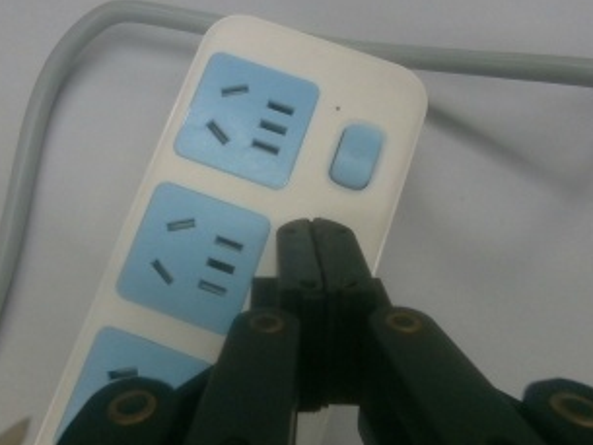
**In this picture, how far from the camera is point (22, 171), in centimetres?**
about 14.3cm

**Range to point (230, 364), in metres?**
about 0.060m

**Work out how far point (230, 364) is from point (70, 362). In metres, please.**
about 0.073m

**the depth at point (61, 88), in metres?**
about 0.151m

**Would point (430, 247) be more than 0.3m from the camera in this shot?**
no

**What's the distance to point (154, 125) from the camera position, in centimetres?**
about 15.2cm

